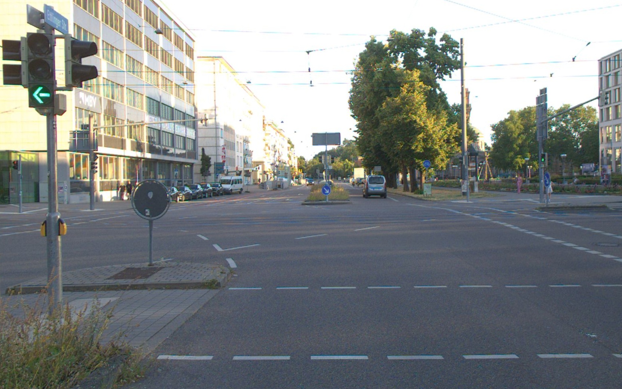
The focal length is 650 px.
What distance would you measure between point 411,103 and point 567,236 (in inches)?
1666

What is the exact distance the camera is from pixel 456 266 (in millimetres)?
11917

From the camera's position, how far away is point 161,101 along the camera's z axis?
80.8 meters

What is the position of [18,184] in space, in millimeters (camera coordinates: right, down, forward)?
(-22034, -765, 50206)

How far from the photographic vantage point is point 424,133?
5600 centimetres

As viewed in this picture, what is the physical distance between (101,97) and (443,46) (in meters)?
34.1

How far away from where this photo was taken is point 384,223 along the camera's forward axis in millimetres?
21821

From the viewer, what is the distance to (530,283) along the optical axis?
393 inches

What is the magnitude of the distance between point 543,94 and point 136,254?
34.8m

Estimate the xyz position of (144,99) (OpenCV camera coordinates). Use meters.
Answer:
(-18.70, -10.28, 74.02)

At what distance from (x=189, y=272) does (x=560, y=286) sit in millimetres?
5816

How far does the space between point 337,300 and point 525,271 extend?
418 cm

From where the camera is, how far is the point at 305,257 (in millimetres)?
13472

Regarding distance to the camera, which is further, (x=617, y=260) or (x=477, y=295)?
(x=617, y=260)

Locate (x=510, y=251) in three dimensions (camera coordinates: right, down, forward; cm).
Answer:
(440, 120, 1413)

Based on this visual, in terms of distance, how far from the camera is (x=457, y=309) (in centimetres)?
798

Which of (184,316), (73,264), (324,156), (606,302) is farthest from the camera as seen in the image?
(324,156)

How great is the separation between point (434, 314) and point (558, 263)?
5361 mm

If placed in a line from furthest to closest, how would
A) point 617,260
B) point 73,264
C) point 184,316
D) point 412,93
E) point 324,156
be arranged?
1. point 412,93
2. point 324,156
3. point 73,264
4. point 617,260
5. point 184,316

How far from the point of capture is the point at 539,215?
77.2 ft

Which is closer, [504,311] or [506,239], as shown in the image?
[504,311]

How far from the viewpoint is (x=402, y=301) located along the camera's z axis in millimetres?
8705

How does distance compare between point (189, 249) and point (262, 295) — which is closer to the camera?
point (262, 295)
